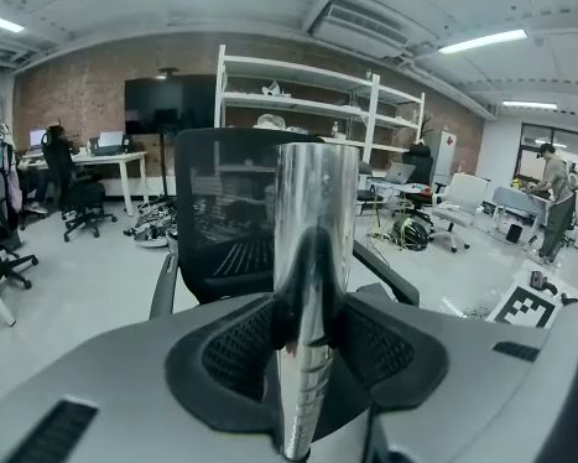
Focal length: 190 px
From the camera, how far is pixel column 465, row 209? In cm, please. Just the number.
181.7
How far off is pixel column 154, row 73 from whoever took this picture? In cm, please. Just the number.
190.9
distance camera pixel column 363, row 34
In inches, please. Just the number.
66.9
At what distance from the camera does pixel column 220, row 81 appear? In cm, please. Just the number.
170.5
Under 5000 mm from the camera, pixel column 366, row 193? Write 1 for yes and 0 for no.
1
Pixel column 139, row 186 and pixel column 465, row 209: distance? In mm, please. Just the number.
4777
